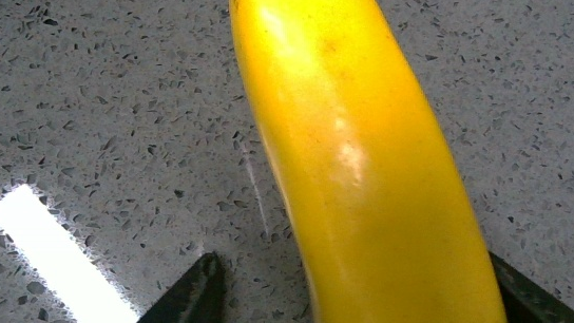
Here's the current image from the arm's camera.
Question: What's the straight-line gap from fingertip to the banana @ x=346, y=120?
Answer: Approx. 3.9 centimetres

